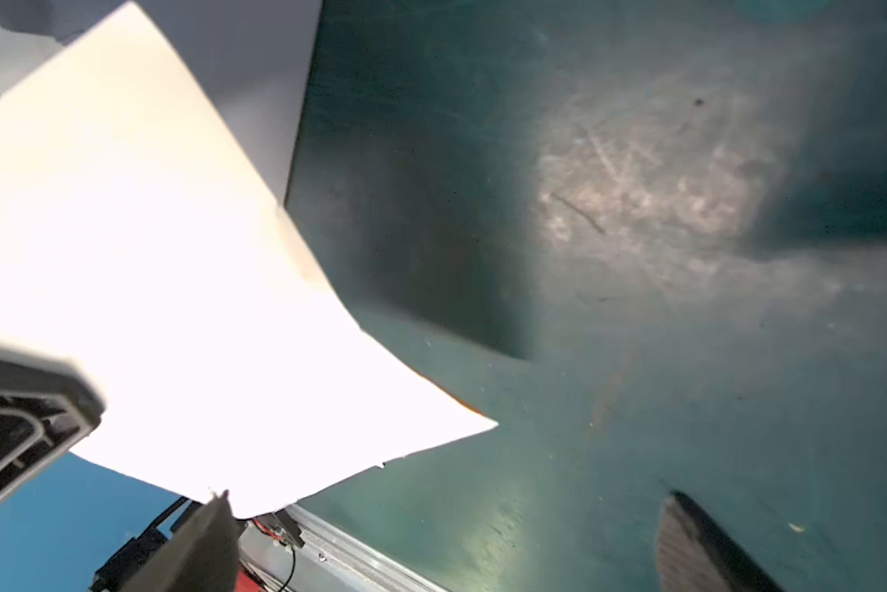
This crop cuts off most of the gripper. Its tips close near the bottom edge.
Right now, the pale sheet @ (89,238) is 91 mm from the gripper tips.
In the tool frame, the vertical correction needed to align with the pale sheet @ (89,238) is 38 mm up.
